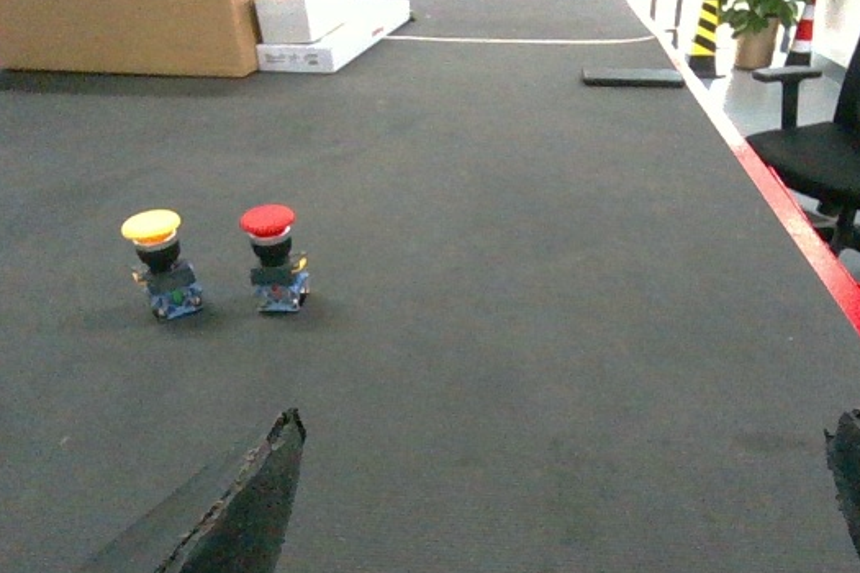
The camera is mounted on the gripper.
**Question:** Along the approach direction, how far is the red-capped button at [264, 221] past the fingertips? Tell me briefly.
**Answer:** Roughly 353 mm.

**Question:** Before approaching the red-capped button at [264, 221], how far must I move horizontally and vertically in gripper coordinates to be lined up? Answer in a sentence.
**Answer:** Move the gripper 188 mm to the left and 133 mm down.

